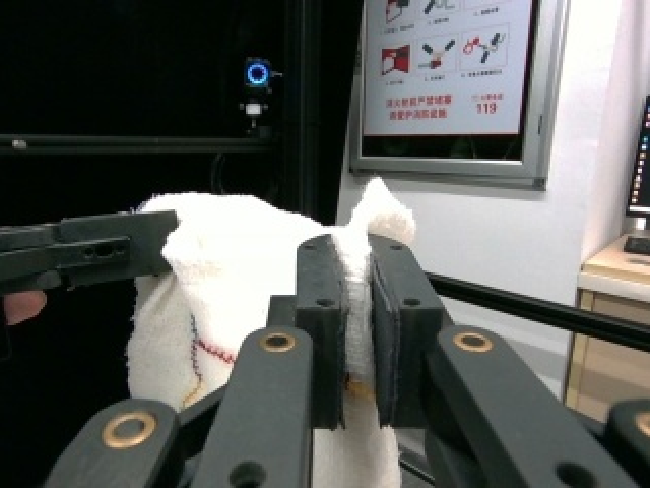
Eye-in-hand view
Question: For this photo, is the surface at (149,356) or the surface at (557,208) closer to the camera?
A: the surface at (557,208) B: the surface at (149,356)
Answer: B

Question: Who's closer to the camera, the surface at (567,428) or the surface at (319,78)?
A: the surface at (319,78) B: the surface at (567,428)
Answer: B

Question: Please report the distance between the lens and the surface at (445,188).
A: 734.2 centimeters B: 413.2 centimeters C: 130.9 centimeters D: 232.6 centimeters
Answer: C

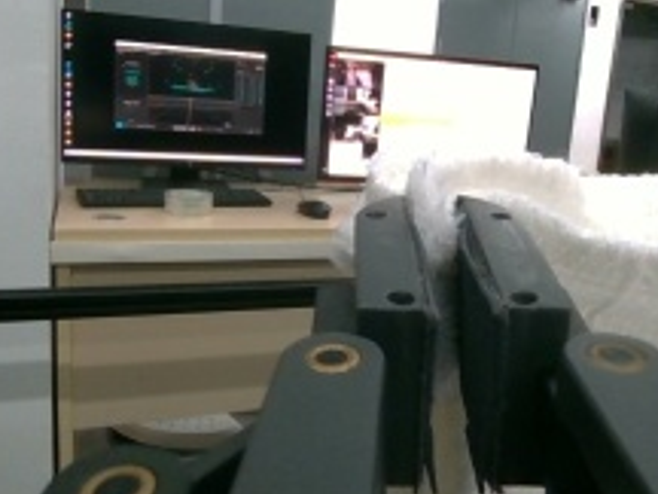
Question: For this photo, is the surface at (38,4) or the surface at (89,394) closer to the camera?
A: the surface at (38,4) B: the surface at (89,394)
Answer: A

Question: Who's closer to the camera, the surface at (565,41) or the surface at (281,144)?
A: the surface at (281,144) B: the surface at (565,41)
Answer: A

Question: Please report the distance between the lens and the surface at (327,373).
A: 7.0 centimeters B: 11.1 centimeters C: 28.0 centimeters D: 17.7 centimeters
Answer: A

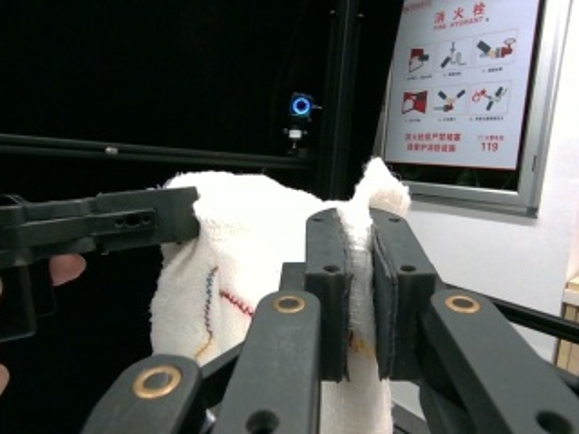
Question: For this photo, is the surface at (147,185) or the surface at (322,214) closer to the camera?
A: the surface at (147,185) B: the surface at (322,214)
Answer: B

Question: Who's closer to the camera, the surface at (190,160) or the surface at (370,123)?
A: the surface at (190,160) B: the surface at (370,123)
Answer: A

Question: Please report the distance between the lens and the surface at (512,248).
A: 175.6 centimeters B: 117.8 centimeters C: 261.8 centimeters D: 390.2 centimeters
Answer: B

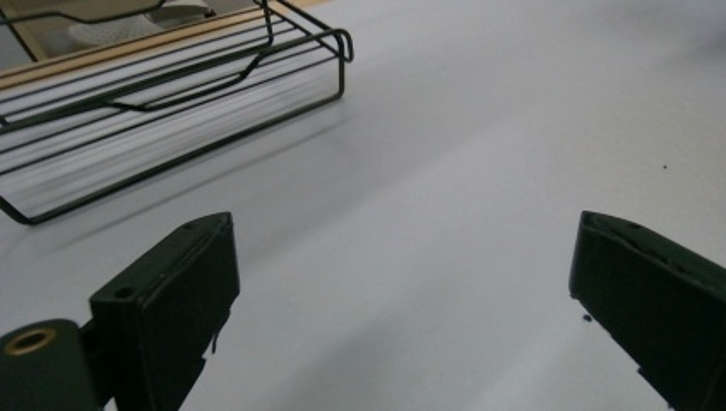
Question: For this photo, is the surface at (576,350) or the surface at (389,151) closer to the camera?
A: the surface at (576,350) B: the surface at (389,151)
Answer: A

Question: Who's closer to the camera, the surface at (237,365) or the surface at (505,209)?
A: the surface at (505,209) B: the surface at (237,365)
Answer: B

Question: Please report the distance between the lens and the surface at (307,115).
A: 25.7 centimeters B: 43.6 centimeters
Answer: A

